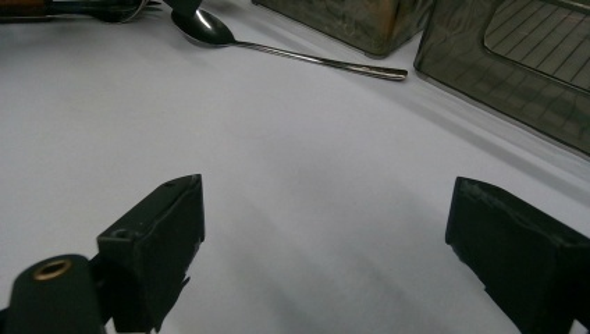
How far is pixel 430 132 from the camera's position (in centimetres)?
17.1

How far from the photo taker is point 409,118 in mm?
179

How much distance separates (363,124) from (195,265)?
0.384 ft

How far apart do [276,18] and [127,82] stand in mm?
131

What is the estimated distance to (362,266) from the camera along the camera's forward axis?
127 millimetres

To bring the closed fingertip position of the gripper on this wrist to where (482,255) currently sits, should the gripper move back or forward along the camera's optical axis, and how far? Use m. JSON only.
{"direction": "back", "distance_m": 0.033}

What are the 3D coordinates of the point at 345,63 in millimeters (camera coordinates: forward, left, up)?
(212, -36, 73)

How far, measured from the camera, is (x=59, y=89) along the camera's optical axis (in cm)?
21.4

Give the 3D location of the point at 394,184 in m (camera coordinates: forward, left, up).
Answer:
(0.152, -0.050, -0.009)

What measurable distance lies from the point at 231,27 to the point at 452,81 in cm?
17.8

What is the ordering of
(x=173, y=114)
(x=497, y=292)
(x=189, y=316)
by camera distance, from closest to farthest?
(x=497, y=292) → (x=189, y=316) → (x=173, y=114)

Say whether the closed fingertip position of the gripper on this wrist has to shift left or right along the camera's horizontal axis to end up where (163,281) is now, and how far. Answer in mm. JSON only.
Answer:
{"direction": "left", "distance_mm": 38}

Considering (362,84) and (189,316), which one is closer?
(189,316)

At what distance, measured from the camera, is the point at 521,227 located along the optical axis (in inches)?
2.65

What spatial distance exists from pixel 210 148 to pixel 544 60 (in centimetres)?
22.8

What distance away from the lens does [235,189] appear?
154 mm

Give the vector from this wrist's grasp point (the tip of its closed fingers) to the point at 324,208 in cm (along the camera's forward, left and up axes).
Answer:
(3.3, -0.6, -1.3)

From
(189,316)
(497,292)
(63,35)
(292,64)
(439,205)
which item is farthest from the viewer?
(63,35)

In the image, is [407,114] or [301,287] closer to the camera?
[301,287]

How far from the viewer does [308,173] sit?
0.518 ft

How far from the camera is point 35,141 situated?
0.602 feet

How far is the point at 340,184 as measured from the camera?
15.3 cm

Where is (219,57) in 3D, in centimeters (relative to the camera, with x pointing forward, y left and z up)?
(22.7, 5.7, 8.2)

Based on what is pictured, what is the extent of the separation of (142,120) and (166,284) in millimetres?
149

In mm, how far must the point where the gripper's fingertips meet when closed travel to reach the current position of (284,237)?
38

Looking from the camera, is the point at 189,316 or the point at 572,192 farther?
the point at 572,192

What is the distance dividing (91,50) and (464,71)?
276mm
